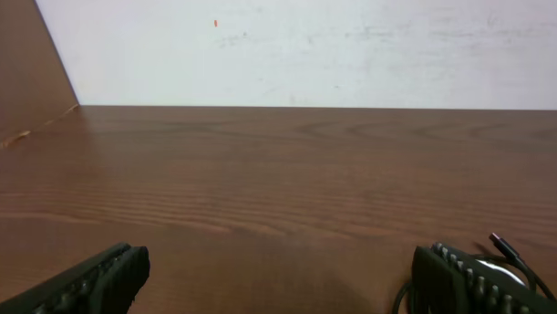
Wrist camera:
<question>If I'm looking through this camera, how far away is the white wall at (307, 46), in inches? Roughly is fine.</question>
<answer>That's 22 in.</answer>
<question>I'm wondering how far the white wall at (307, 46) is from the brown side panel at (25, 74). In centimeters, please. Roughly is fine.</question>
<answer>53 cm or so.</answer>
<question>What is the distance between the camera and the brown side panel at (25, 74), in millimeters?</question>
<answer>Around 555 mm.</answer>
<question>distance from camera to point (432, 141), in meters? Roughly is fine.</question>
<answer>Depth: 0.48 m.</answer>
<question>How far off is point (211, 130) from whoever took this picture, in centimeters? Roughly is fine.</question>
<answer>Estimated at 55 cm.</answer>
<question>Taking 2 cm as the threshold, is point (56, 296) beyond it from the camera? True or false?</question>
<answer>true</answer>
